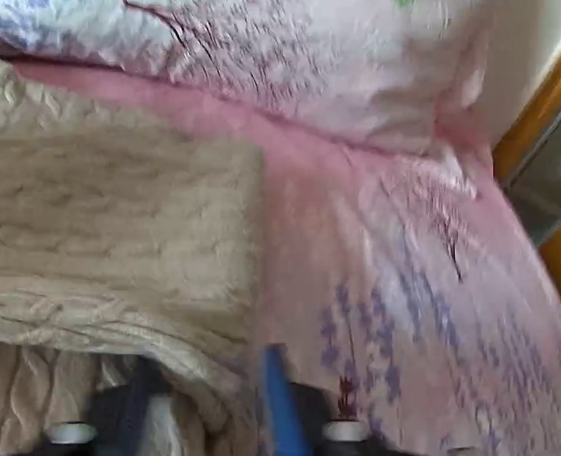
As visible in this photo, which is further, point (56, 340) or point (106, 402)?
point (56, 340)

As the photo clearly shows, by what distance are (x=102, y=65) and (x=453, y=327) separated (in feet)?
0.946

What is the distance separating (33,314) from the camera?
11.3 centimetres

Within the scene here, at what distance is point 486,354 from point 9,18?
37.5cm

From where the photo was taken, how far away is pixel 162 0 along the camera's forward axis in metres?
0.211

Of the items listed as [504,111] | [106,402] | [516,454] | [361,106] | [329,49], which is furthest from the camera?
[504,111]

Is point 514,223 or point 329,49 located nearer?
point 329,49

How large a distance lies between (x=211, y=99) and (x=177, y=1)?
0.078 m

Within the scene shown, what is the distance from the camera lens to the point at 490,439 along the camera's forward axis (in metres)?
0.179

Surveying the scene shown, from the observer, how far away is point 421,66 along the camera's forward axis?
0.273 m

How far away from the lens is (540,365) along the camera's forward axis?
0.246 m

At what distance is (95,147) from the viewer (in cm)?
18.3

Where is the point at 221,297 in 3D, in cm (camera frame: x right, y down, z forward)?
(-2.2, 2.6, 14.9)

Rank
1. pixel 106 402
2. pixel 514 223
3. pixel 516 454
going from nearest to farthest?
pixel 106 402
pixel 516 454
pixel 514 223

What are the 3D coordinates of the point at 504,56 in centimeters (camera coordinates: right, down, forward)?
(31.1, -23.1, 45.2)

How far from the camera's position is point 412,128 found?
1.061 ft

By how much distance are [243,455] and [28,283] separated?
0.096 metres

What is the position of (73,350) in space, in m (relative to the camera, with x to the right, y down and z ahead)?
(-0.068, 0.041, 0.118)

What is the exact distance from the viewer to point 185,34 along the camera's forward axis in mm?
227

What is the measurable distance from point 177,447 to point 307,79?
22.8 cm

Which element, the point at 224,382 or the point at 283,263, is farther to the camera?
the point at 283,263

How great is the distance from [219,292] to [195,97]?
0.170m

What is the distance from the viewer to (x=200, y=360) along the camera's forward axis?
123mm
